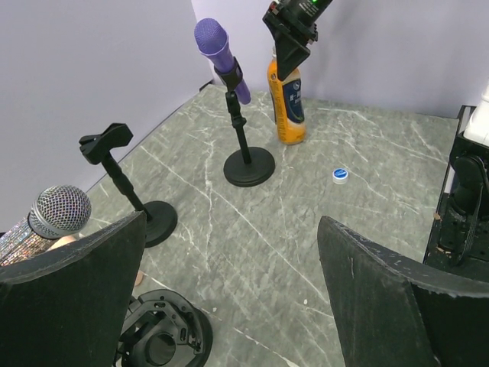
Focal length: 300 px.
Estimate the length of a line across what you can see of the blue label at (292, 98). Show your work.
Actual size ≈ 8.9 cm
Edge pixels: (291, 81), (295, 122)
Apparent size = sqrt((295 - 291)^2 + (122 - 81)^2) = 41 px
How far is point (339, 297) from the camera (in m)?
0.112
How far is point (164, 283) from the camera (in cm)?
52.2
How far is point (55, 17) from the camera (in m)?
0.584
